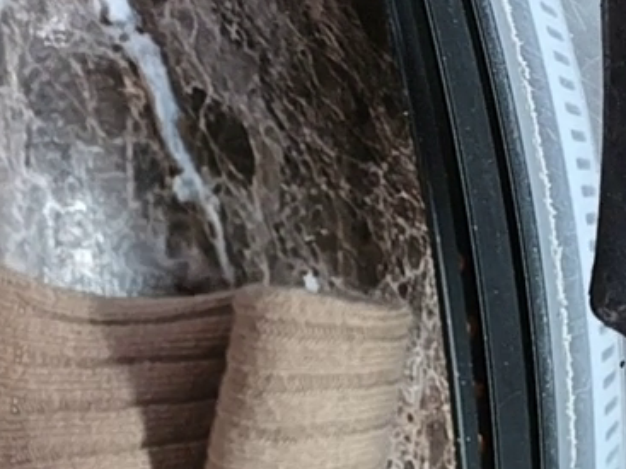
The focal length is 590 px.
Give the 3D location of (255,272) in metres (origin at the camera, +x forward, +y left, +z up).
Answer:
(0.106, 0.011, -0.007)

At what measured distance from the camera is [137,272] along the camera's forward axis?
0.090 metres

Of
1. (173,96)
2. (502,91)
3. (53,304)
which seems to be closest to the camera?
(53,304)

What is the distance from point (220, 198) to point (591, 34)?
23.5cm

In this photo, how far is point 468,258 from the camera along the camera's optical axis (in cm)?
15.4

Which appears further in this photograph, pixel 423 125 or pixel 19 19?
pixel 423 125

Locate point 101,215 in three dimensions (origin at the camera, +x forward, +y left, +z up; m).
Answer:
(0.087, 0.033, 0.003)

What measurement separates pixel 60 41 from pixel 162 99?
0.068 ft

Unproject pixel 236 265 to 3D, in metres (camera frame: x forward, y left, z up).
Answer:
(0.103, 0.014, -0.005)

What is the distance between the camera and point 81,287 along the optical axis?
3.27 inches

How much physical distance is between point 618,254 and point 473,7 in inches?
4.40

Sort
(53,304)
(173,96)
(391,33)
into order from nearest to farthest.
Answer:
(53,304) → (173,96) → (391,33)

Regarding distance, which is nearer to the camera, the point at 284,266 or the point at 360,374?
the point at 360,374

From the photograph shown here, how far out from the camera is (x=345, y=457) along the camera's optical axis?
81 millimetres

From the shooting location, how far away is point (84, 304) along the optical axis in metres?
0.081

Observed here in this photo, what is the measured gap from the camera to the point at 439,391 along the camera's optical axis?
138mm

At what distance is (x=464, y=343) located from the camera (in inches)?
5.82

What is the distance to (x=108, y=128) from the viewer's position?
9.0cm

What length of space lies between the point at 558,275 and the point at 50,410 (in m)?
0.161

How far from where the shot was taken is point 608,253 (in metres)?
0.102

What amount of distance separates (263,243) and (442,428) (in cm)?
6.9

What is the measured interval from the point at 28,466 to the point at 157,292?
1.36 inches

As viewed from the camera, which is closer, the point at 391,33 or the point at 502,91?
the point at 391,33
